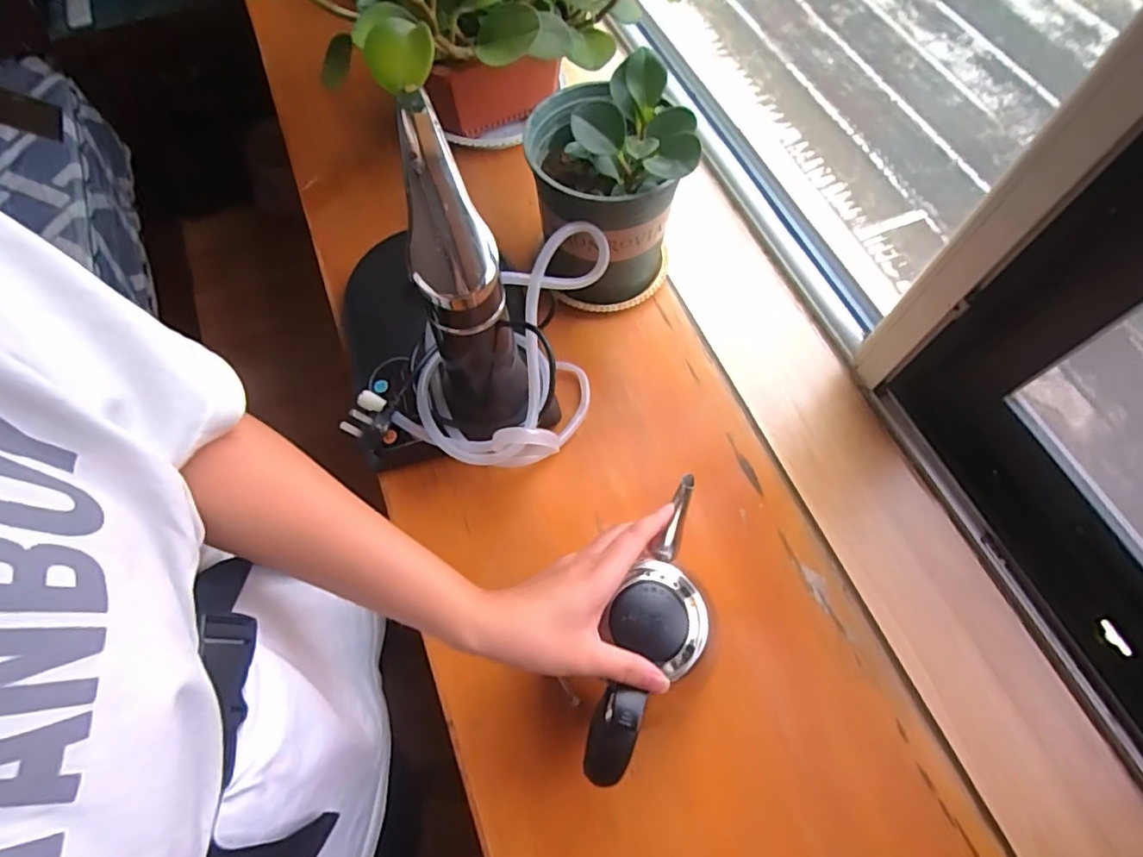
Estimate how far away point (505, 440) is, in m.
0.484
